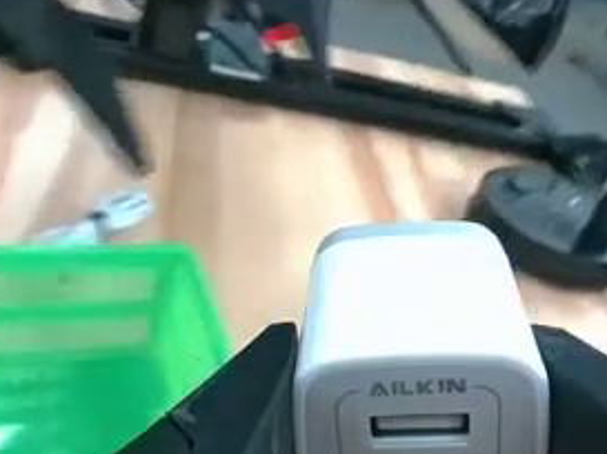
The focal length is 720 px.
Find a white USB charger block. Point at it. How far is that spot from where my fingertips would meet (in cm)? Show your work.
Where the fingertips would meet: pixel (426, 363), depth ≈ 10.9 cm
White USB charger block: pixel (423, 381), depth ≈ 8.6 cm
Ahead = object depth − fingertip depth = 8.6 − 10.9 = -2.3 cm
Right of the fingertips ≈ -0.3 cm
Down from the fingertips ≈ -0.2 cm
Straight-line distance = √(ahead² + right² + down²) = √((-2.3)² + (-0.3)² + (-0.2)²) = 2.3 cm
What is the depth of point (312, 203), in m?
0.51
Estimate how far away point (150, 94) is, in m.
0.57
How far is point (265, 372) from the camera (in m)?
0.09
